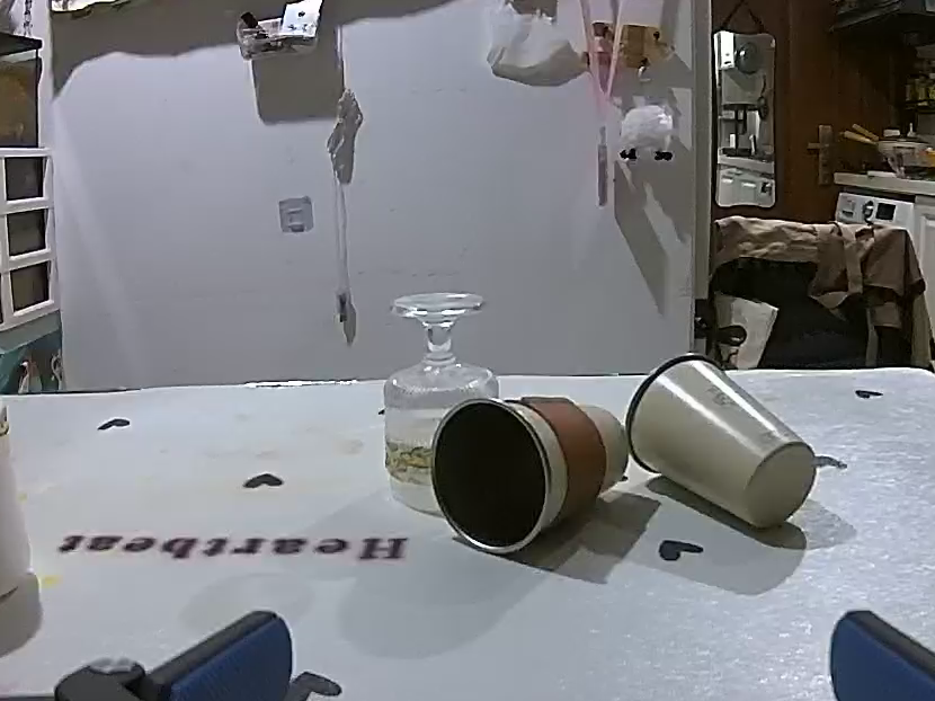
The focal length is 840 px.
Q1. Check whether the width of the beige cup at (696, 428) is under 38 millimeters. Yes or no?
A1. No.

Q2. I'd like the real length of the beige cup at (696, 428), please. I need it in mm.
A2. 120 millimeters.

